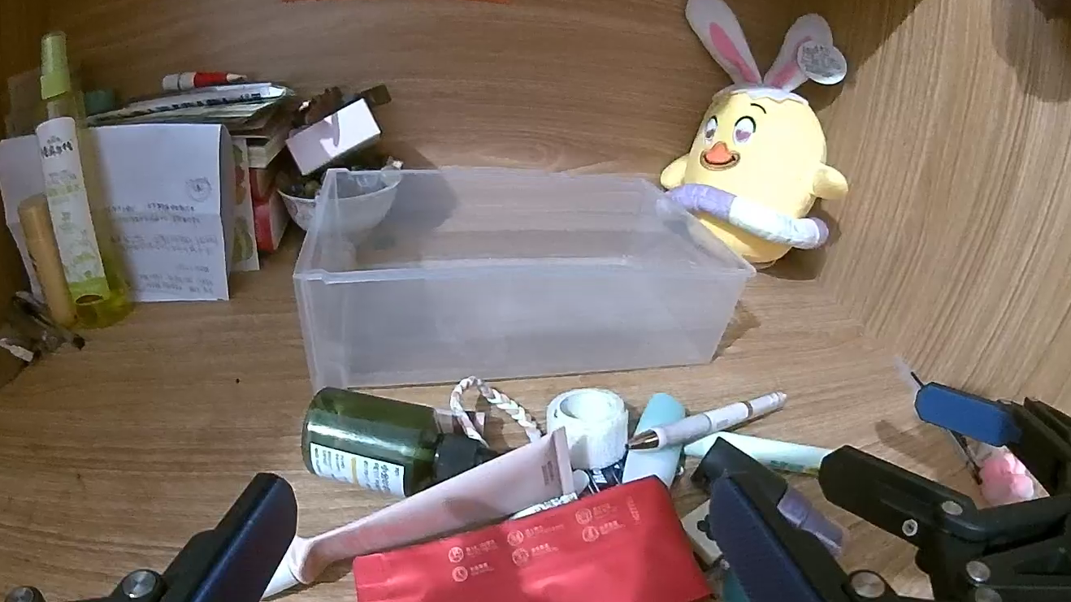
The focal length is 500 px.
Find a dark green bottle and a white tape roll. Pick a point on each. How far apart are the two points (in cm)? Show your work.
Dark green bottle: pixel (375, 443), depth ~ 19.6 cm
White tape roll: pixel (596, 421), depth ~ 22.7 cm
Offset in the image plane ~ 9.5 cm
Depth offset = 22.7 - 19.6 = 3.1 cm
Distance = sqrt(offset in the image plane**2 + depth offset**2) = sqrt(9.5**2 + 3.1**2) = 10.0 cm
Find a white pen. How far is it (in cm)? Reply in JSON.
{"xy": [691, 428], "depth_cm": 23.0}
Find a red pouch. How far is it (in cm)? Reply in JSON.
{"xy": [587, 568], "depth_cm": 16.4}
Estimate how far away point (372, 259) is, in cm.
38.9
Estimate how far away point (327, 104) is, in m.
0.349
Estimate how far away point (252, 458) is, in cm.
22.3
